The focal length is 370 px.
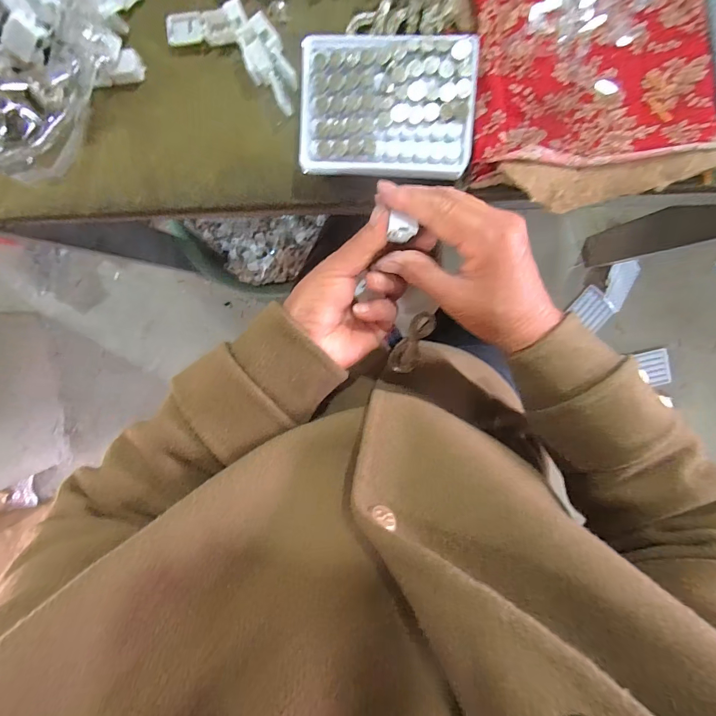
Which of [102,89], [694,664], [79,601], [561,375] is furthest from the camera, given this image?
[102,89]

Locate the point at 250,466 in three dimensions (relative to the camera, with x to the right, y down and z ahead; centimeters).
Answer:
(-6.7, 6.7, 22.9)

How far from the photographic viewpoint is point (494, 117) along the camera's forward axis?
281 millimetres

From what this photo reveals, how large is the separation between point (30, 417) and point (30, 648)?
3.770ft

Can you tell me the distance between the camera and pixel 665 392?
1008 millimetres

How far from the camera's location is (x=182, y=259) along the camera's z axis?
86.9 cm

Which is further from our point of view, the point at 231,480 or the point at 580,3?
the point at 580,3

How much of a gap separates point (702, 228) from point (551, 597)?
0.826m

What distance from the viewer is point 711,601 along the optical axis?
7.66 inches

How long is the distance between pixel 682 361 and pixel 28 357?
174.9cm

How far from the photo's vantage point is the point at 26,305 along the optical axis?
1029 mm

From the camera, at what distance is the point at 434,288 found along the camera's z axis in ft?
0.815

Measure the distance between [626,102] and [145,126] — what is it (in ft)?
1.246

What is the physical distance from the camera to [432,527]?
19.0 centimetres

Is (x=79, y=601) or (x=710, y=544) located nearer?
(x=79, y=601)

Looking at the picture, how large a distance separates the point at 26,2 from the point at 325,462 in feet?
1.283

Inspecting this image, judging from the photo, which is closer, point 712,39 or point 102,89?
point 712,39

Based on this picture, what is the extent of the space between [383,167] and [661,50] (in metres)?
0.213

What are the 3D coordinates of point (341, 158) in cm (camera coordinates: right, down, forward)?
(-1.3, -15.4, 28.6)

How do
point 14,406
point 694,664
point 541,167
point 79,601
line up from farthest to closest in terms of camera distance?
point 14,406 > point 541,167 > point 79,601 > point 694,664

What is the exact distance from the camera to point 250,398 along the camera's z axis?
0.827ft

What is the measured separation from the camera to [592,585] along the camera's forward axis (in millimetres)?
154

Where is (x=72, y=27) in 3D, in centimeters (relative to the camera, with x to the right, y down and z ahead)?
(-22.2, -25.7, 28.9)
